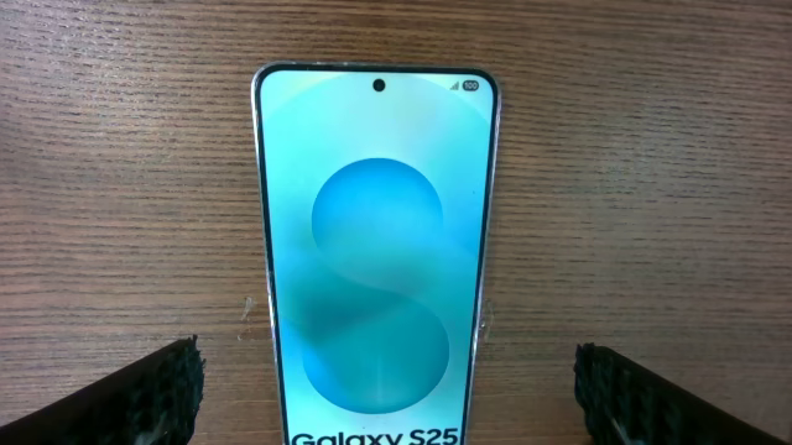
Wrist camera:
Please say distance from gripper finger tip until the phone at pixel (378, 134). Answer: The phone at pixel (378, 134) is 6.4 cm away.
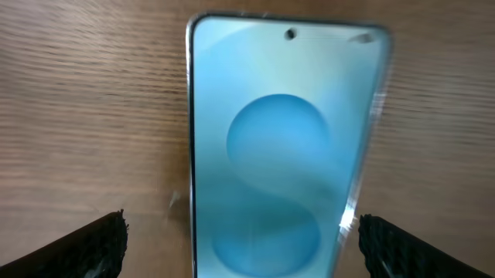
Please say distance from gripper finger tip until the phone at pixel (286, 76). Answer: The phone at pixel (286, 76) is 5.9 cm away.
